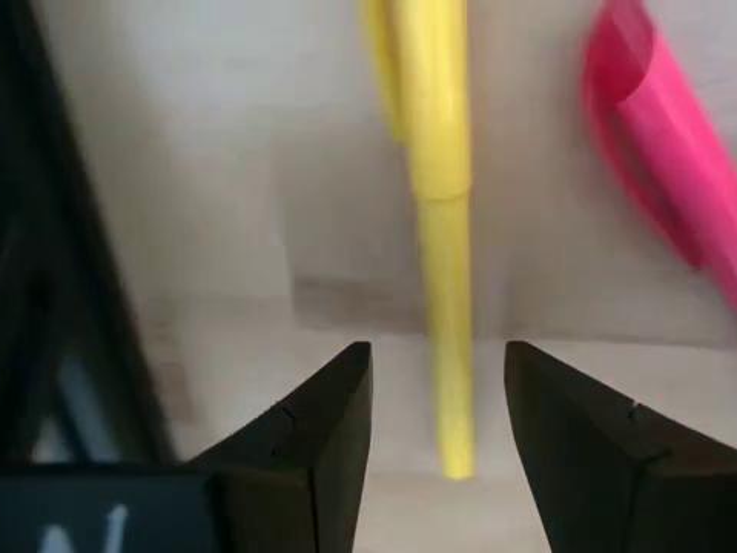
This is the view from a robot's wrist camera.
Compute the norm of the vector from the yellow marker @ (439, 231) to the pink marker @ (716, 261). roughly 5.3 cm
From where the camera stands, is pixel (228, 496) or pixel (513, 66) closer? Pixel (228, 496) is nearer.
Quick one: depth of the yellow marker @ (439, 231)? Its depth is about 9.5 cm.
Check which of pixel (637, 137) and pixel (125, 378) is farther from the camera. Pixel (125, 378) is more distant.
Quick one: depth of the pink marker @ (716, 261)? Somewhere near 9.1 cm.
